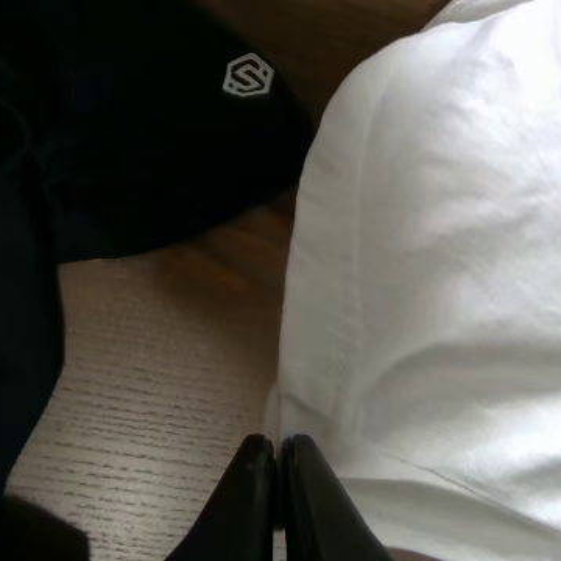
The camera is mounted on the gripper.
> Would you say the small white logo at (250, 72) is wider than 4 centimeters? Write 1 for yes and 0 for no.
0
